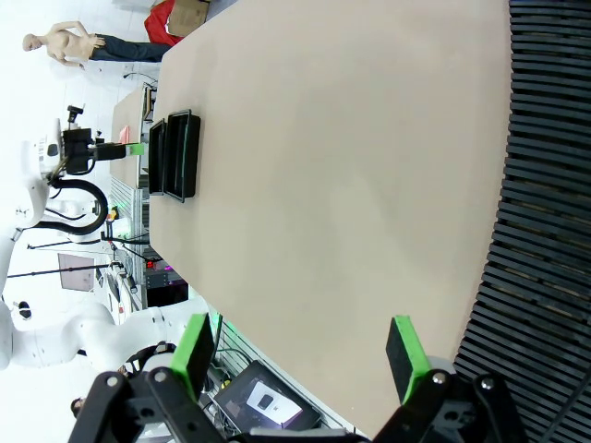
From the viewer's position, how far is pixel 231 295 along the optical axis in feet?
1.845

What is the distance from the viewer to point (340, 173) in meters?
0.353

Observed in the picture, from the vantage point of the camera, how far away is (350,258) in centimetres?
35.0

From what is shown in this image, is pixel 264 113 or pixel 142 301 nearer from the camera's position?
pixel 264 113

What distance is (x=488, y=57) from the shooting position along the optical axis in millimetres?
212

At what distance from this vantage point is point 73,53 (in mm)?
2190

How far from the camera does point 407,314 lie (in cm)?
29.6

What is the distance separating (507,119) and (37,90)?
3.658 meters

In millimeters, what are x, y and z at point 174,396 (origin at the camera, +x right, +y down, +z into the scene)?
(-33, 46, 80)

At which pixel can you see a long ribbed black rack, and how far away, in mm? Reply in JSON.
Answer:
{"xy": [545, 185], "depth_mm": 178}

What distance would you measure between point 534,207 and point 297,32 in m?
0.356

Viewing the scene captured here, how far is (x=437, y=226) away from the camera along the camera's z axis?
0.269 m

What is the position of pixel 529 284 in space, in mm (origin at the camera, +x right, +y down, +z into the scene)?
(163, 38, 188)

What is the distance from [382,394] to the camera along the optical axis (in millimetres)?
320

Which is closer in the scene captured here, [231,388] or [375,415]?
[375,415]

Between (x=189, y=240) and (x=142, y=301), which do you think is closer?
(x=189, y=240)

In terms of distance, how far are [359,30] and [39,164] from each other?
594 mm

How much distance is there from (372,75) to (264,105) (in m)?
0.194
